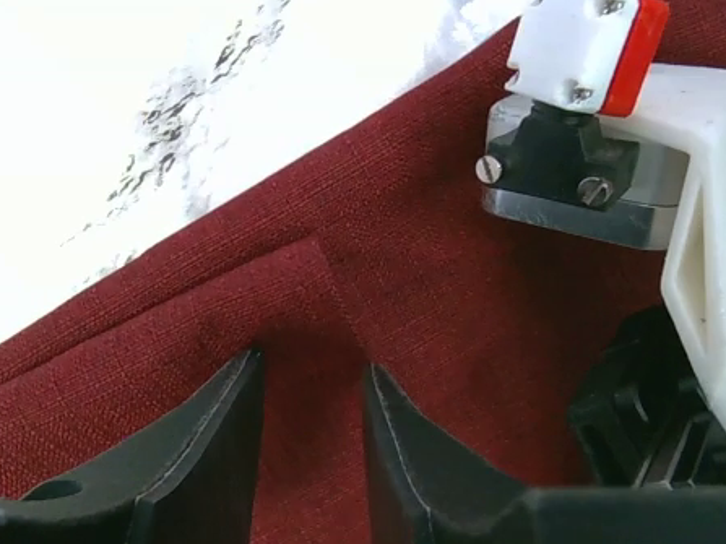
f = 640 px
Distance of the spot at pixel [77, 216] from the lens (mm)? Write numbers in words. One hundred fifty-four millimetres.
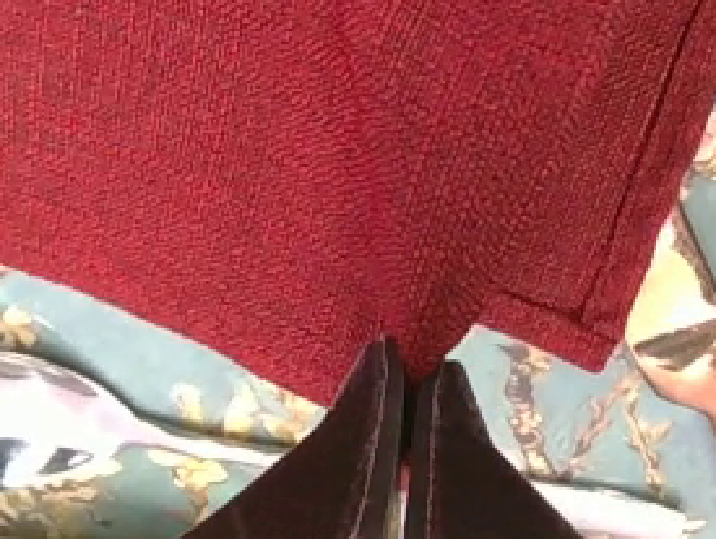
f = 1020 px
Distance of the spot at pixel [227, 371] from the lens (mm)? Write numbers in words. Two hundred nine millimetres.
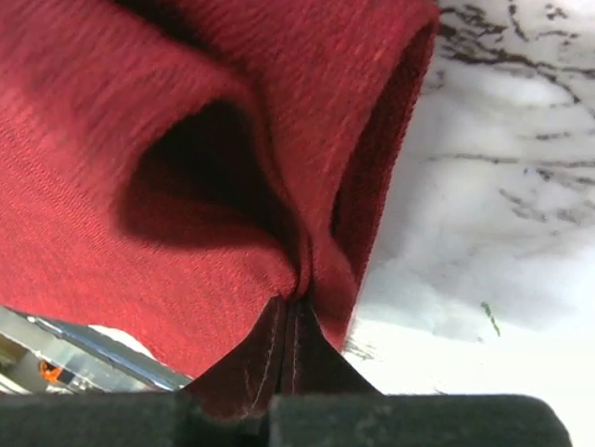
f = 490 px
Distance of the spot at pixel [594, 340] from the lens (mm)? Write numbers in words. Ninety-eight millimetres.
